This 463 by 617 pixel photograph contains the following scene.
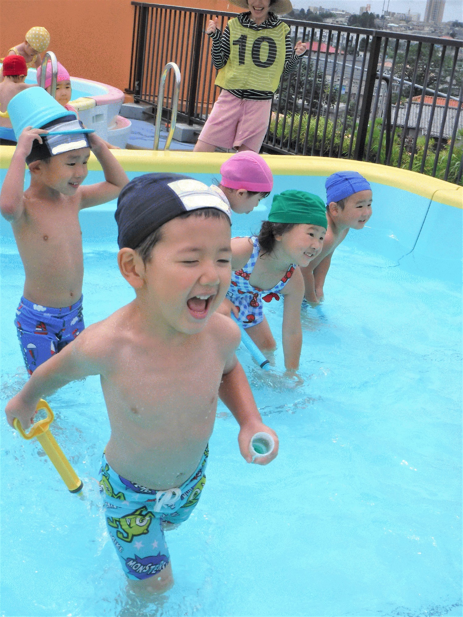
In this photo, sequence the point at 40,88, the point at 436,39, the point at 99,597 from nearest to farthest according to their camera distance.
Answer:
the point at 99,597 < the point at 40,88 < the point at 436,39

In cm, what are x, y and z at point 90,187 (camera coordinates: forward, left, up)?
(294, 64, 55)

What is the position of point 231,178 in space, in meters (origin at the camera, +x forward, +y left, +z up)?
(3.62, 0.00, 0.73)

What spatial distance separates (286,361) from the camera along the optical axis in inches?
141

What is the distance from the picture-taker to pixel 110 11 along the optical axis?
11188mm

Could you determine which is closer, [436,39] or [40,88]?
[40,88]

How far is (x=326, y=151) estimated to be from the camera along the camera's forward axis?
834cm

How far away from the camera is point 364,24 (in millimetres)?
9562

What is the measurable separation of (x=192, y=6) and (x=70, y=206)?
1012 centimetres

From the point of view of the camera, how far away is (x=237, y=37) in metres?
5.41

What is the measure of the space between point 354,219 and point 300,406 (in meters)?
1.36

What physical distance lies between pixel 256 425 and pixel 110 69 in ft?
35.9

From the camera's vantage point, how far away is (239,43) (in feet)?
17.8

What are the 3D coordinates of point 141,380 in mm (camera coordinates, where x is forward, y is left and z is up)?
(1716, 238, -190)

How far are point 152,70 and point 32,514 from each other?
29.9 ft

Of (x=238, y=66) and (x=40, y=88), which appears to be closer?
(x=40, y=88)

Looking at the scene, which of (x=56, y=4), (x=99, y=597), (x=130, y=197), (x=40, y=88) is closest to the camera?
(x=130, y=197)

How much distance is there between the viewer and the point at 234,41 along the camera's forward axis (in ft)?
17.8

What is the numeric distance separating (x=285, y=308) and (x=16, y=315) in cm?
140

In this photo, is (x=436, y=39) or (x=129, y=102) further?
(x=129, y=102)

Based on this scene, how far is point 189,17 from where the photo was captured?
9.15m

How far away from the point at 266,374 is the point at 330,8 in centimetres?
760

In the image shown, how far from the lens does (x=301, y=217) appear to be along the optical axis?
3.16m
